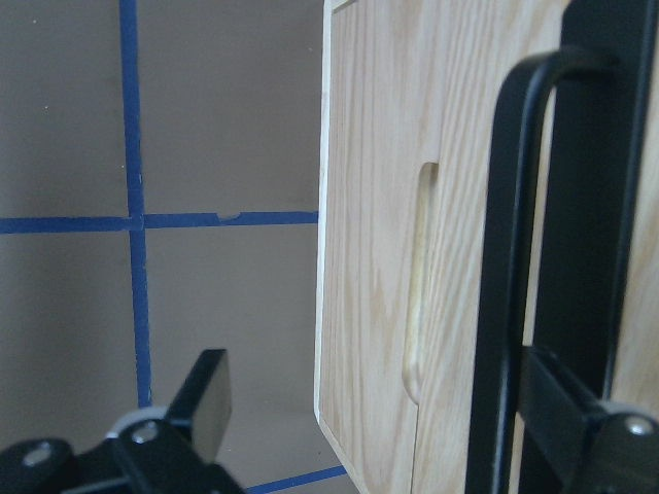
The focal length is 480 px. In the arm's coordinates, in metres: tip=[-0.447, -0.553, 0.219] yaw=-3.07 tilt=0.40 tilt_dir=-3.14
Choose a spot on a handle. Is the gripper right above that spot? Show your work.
Handle: pixel (529, 82)
Spot straight below the gripper: (243, 236)
Error right in the image ≈ 0.032 m
Error up in the image ≈ 0.086 m
Image right, in the arm's axes = (cos(yaw), sin(yaw)) = (cos(-3.07), sin(-3.07)) = (-0.997, -0.072)
Image up, in the arm's axes = (-sin(yaw), cos(yaw)) = (0.072, -0.997)
Move = error right × image right + error up × image up = 0.032 × (-0.997, -0.072) + 0.086 × (0.072, -0.997) = (-0.026, -0.088) m
Goal = tip + move = (-0.447, -0.553) + (-0.026, -0.088) = (-0.473, -0.641) m
Distance to move = √((-0.026)² + (-0.088)²) = 0.092 m
Lined up (within 0.02 m)? 0.092 ≥ 0.02, so no
